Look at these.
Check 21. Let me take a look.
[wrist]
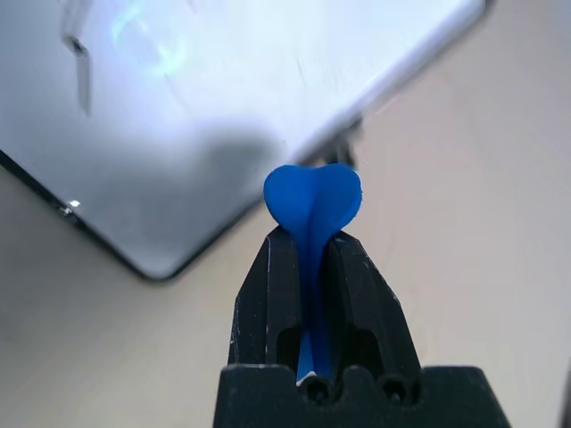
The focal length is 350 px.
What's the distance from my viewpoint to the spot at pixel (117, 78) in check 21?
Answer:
5.7 inches
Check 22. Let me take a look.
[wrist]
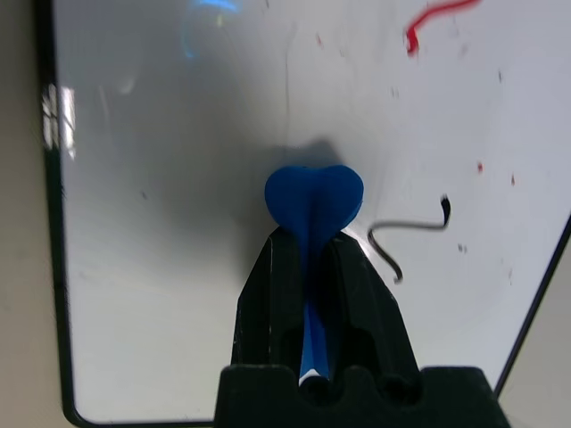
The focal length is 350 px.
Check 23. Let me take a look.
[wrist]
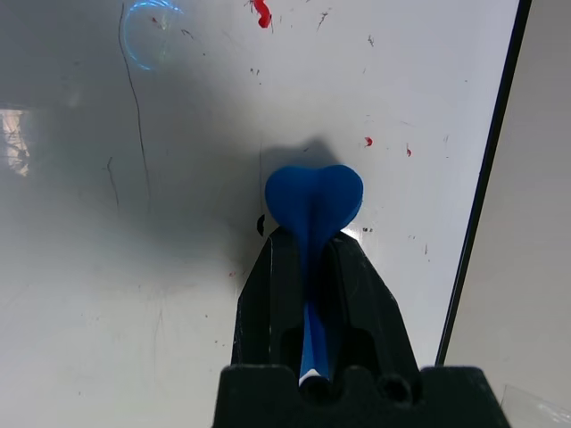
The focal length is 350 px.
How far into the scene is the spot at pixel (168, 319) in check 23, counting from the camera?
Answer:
5.5 inches
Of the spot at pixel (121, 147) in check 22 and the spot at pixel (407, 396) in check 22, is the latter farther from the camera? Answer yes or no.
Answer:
no
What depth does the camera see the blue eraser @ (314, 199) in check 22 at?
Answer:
4.5 inches
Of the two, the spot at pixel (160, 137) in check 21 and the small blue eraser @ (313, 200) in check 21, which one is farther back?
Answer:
the spot at pixel (160, 137) in check 21
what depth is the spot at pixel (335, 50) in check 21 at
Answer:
5.8 inches
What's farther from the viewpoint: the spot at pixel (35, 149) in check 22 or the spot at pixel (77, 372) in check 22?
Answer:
the spot at pixel (77, 372) in check 22
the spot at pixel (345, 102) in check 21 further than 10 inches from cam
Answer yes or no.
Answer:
no
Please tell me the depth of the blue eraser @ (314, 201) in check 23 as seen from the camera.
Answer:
4.6 inches
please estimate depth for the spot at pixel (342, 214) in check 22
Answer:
4.5 inches
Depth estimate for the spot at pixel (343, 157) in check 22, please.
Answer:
5.3 inches
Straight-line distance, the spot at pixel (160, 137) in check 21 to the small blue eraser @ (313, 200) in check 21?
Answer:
3.1 inches
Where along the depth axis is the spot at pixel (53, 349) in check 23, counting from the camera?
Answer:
5.3 inches
